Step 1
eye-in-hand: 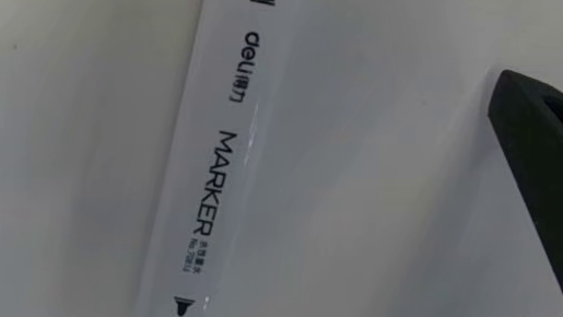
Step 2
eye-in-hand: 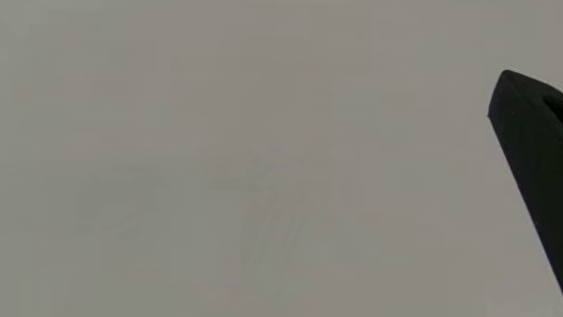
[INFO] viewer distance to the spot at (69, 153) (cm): 23.5
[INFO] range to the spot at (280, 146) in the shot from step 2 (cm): 24.5
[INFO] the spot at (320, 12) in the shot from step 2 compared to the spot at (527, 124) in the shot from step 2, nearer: spot at (527, 124) in the shot from step 2
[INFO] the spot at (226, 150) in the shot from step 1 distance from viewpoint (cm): 12.1
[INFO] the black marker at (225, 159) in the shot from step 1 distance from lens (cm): 12.2
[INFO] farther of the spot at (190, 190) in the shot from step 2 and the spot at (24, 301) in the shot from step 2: spot at (190, 190) in the shot from step 2
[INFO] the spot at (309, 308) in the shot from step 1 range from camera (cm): 15.1
